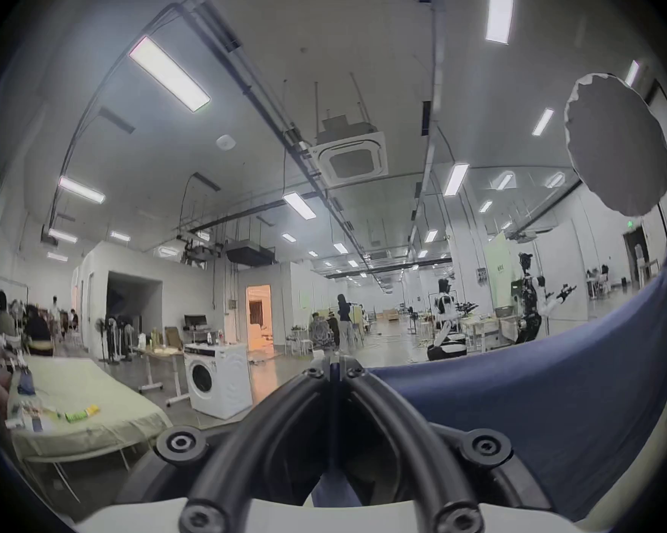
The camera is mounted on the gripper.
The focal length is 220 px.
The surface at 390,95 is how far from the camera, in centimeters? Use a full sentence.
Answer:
Relative to the camera, the surface at 390,95 sits at a depth of 350.2 centimeters.
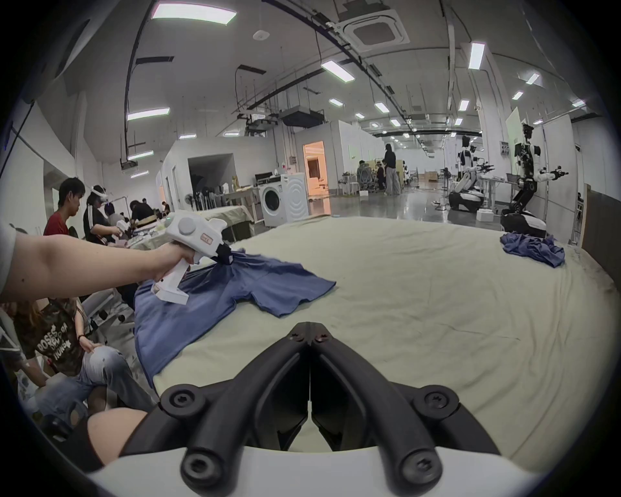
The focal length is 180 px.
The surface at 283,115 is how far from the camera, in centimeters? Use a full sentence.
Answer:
Relative to the camera, the surface at 283,115 sits at a depth of 572.9 centimeters.
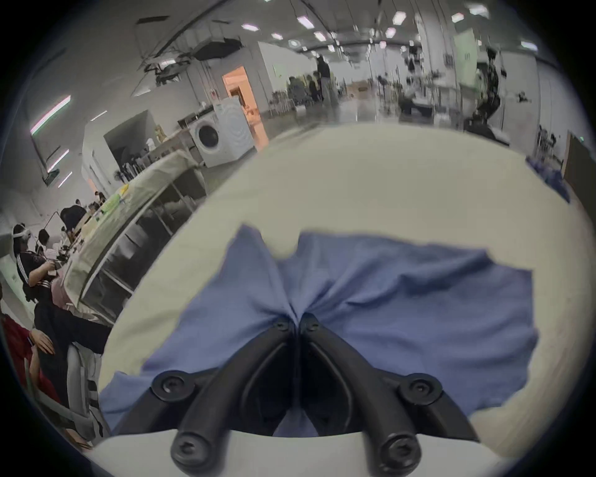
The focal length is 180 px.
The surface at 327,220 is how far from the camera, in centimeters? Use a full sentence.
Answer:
Relative to the camera, the surface at 327,220 sits at a depth of 25.3 centimeters.
